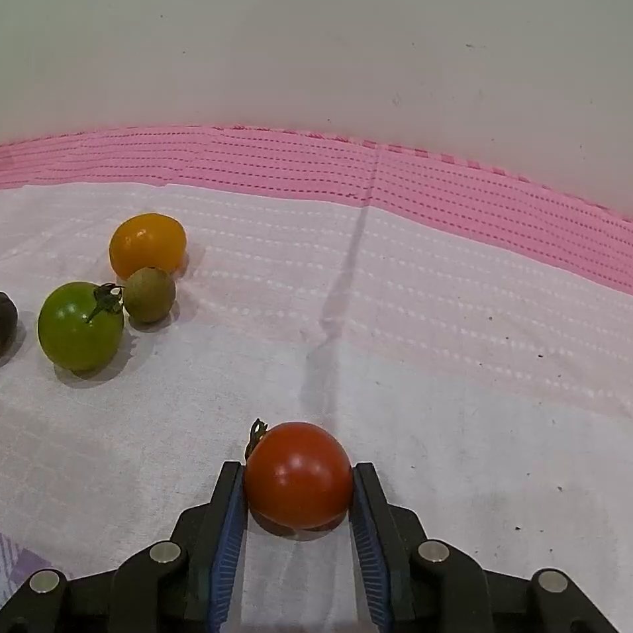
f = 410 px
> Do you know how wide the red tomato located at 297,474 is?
It's about 2.9cm across.
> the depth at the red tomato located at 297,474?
It's 10.3cm away.
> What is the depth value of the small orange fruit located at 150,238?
17.3cm from the camera.
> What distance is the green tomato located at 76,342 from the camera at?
The depth is 13.5cm.
